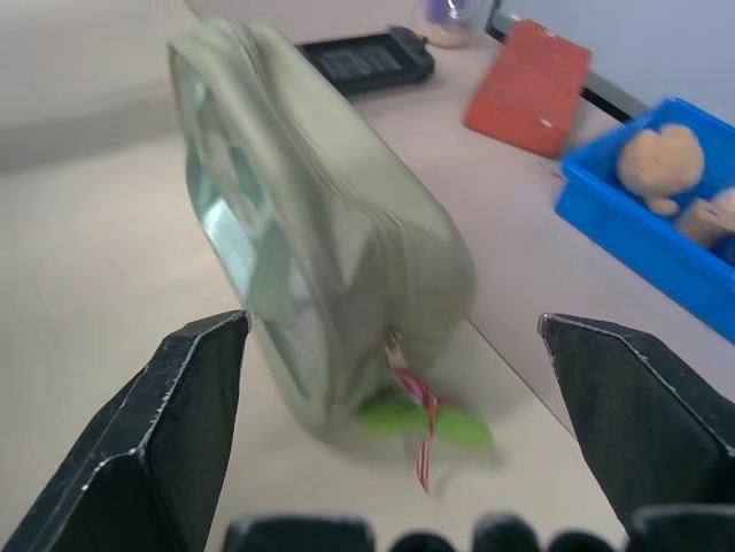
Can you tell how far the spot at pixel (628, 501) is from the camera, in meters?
0.073 meters.
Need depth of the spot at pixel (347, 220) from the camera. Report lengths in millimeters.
199 millimeters.
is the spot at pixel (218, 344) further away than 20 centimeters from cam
Nope.
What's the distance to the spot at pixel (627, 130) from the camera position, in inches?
18.9 inches.
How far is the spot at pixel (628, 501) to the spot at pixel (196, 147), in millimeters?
305 millimeters.
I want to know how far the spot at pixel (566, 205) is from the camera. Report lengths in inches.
17.4 inches.
